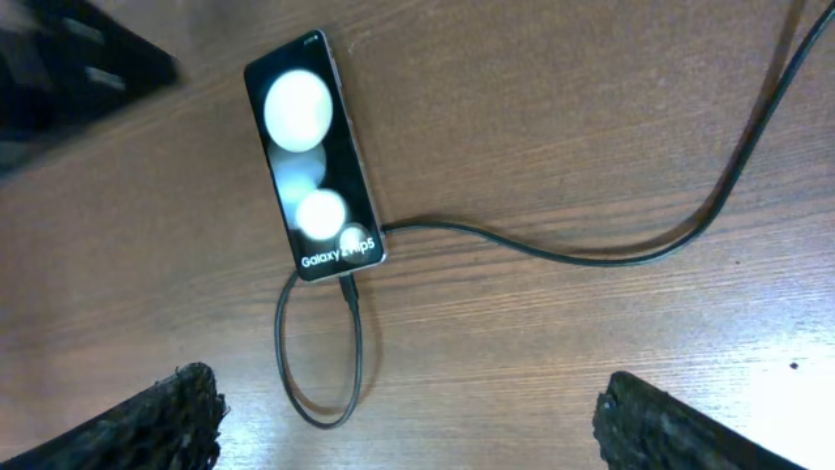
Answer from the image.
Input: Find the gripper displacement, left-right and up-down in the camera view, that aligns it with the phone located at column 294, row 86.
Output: Left: 85mm, then up: 42mm.
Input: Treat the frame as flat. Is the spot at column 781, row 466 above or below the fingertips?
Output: Below.
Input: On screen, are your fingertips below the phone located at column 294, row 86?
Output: Yes.
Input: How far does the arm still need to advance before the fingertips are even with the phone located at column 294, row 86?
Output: 239mm.
